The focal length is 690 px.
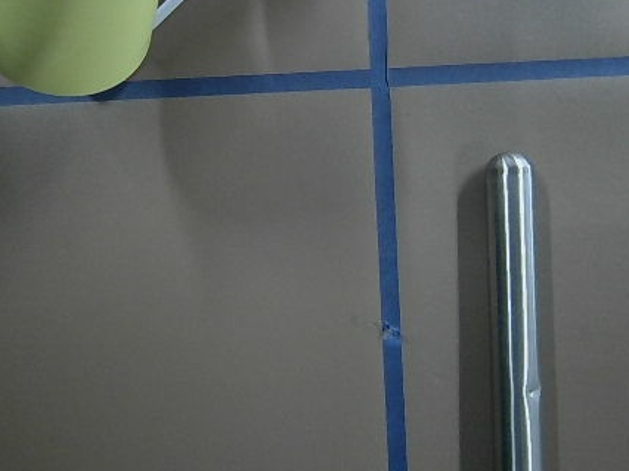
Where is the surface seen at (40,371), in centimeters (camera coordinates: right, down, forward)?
(-14.4, 7.2, 36.0)

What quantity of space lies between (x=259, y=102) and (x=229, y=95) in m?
0.016

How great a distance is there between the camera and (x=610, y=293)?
0.366 m

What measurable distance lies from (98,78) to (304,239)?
14.2 centimetres

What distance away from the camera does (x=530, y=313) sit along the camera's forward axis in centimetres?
34.9

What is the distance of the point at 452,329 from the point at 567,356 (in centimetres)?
6.1

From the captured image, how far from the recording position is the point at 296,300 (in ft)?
1.186

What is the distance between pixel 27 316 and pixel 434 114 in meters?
0.239

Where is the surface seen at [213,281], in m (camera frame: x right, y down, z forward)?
(-0.053, 0.024, 0.360)

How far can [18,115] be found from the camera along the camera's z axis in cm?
35.3

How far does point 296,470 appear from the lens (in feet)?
1.201

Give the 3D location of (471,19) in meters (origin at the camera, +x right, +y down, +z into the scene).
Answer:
(0.082, -0.112, 0.357)

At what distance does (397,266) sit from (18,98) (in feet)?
0.714

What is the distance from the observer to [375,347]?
0.364m

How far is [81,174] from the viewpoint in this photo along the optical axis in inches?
13.98

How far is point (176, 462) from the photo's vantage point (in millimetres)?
364

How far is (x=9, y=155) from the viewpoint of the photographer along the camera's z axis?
0.354 m

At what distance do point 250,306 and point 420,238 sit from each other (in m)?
0.096
